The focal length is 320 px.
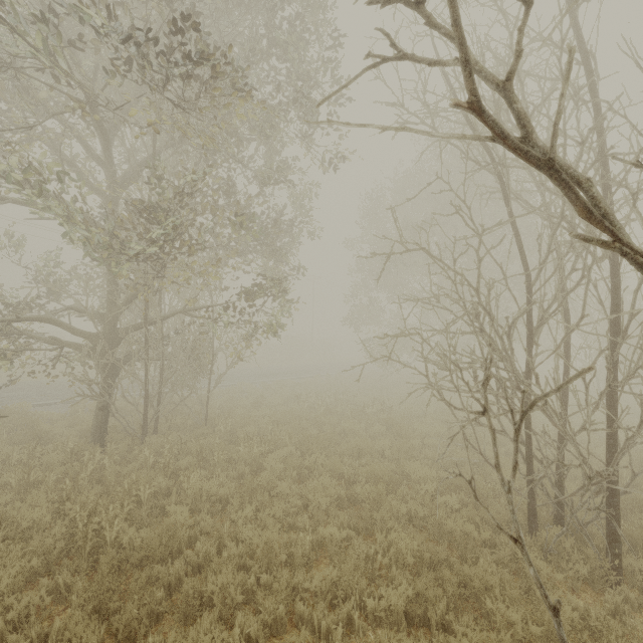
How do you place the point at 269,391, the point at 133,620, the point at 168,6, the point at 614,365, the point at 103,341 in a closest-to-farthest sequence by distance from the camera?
the point at 133,620, the point at 614,365, the point at 168,6, the point at 103,341, the point at 269,391

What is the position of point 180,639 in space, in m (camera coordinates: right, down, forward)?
(-1.53, 3.45, 3.48)

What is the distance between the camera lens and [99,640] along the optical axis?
3.48 metres

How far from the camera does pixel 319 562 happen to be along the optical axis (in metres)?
5.16

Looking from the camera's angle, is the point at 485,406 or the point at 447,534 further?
the point at 447,534

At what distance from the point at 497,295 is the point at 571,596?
4383 millimetres

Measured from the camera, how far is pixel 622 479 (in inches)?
302

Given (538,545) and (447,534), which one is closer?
(538,545)

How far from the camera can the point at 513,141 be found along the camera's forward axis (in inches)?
63.2

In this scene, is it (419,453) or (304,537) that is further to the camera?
(419,453)

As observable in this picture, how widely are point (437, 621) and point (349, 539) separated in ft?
6.35

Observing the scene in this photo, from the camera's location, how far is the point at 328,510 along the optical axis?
6297 mm

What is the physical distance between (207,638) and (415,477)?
5.07m

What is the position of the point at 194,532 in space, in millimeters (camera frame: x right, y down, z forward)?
(-2162, 3597, 5469)

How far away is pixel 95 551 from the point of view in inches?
183

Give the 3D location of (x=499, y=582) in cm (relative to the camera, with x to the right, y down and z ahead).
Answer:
(239, 350, 432)

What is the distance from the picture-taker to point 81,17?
396 centimetres

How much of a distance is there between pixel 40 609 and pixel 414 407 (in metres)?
13.6

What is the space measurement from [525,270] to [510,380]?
6.57ft

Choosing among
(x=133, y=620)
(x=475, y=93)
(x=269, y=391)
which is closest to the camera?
(x=475, y=93)

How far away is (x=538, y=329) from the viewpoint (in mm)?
5750

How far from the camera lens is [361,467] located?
7898 mm

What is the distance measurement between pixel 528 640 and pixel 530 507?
2149 millimetres
